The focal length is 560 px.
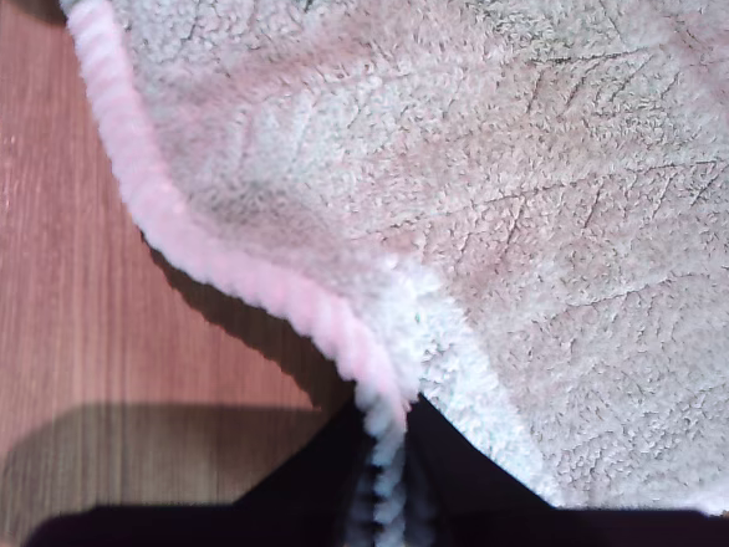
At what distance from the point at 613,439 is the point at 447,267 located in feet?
0.27

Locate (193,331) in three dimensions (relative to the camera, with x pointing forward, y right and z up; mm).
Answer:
(143, -43, -15)

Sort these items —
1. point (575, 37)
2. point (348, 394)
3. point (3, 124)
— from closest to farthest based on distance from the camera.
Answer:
1. point (3, 124)
2. point (348, 394)
3. point (575, 37)

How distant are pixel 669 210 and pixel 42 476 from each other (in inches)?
8.12

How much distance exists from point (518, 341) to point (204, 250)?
3.70 inches

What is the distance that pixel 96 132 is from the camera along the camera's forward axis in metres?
0.14

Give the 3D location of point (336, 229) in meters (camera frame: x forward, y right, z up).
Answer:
(0.150, -0.007, 0.012)

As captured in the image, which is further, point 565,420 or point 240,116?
point 565,420

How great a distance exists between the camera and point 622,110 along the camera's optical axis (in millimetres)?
193

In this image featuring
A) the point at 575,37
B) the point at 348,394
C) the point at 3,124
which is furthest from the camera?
the point at 575,37

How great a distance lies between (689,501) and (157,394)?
7.20 inches

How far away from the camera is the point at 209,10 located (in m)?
0.14

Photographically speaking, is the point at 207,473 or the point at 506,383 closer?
the point at 207,473

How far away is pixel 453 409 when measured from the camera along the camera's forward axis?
0.16m

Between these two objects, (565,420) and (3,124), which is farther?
(565,420)

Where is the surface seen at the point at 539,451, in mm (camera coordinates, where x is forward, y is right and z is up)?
(170, 53, -54)

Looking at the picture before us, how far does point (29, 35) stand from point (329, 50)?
0.235ft

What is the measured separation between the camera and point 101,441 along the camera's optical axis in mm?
133

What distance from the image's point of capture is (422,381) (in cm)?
15.2

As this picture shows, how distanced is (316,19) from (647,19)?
126 mm

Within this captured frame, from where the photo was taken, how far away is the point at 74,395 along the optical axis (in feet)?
0.43

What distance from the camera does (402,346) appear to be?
0.491 ft

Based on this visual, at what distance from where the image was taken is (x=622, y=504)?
7.20 inches
